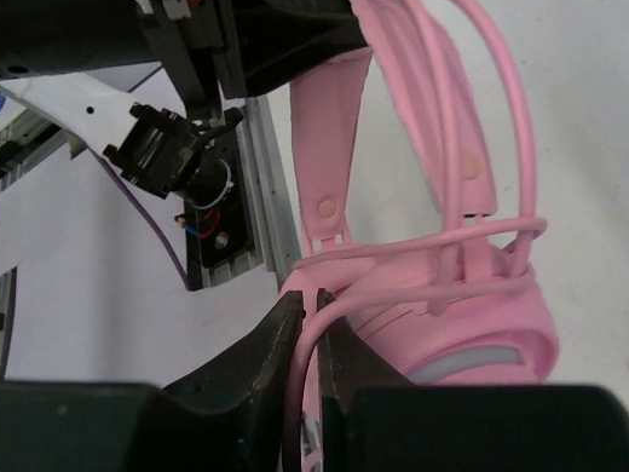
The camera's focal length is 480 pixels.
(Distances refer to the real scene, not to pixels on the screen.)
Operator: Between the spot at pixel (461,28) and the spot at pixel (565,199), what's the distance?
Robot: Approximately 8.6 inches.
Operator: which of the spot at pixel (351,127) and the spot at pixel (474,263) does the camera see from farther away
Robot: The spot at pixel (351,127).
Operator: Quick one: depth of the spot at pixel (461,28)?
Robot: Approximately 18.8 inches.
